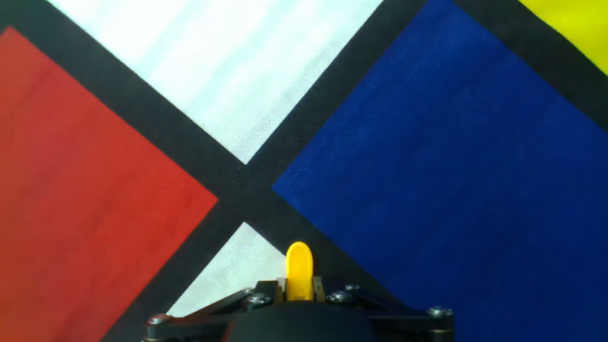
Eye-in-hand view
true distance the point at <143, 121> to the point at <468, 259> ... 216 mm
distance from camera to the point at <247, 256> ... 265 mm
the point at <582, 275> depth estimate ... 261 mm
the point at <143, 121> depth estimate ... 265 mm
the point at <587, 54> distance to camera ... 259 mm
